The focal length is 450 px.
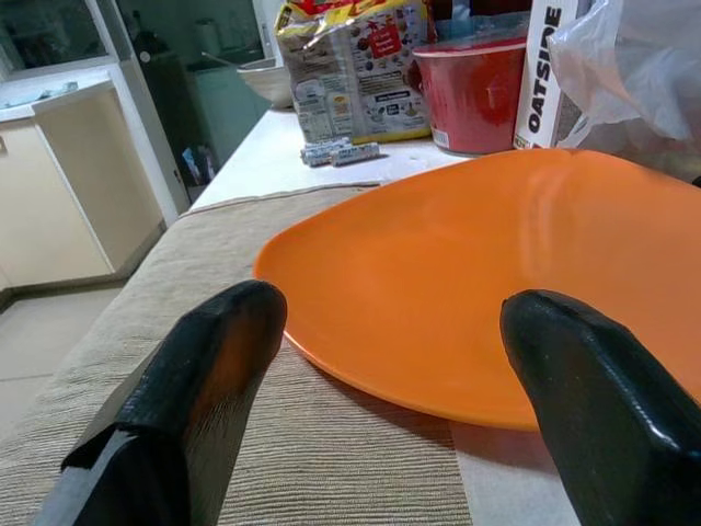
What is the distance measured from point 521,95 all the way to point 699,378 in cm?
24.3

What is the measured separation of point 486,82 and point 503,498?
0.297 meters

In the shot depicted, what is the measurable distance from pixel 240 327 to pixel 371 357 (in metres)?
0.099

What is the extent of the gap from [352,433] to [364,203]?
17.2 centimetres

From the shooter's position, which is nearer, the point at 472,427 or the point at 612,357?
the point at 612,357

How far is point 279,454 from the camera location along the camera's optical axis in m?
0.146

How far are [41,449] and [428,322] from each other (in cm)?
15.9

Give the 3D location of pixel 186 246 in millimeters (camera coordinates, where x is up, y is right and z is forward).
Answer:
(10, -117, 302)

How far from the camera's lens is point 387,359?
17.3 cm

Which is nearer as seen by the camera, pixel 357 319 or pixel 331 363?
pixel 331 363

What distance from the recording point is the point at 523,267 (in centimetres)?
21.7

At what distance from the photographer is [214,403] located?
69 mm

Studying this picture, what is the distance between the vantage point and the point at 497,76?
0.326m

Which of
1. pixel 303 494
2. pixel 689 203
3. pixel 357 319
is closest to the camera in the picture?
pixel 303 494

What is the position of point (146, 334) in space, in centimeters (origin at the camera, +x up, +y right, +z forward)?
(-3.7, -10.4, 21.6)

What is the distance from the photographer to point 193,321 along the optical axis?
7.6cm

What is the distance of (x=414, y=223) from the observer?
268mm

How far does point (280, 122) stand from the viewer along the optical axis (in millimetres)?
598

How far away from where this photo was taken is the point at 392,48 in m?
0.398

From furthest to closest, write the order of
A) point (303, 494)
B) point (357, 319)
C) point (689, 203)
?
point (689, 203)
point (357, 319)
point (303, 494)

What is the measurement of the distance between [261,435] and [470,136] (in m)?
0.299

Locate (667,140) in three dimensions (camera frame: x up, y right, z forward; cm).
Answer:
(7.5, 19.4, 26.9)

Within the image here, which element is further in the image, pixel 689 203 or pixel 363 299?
pixel 689 203
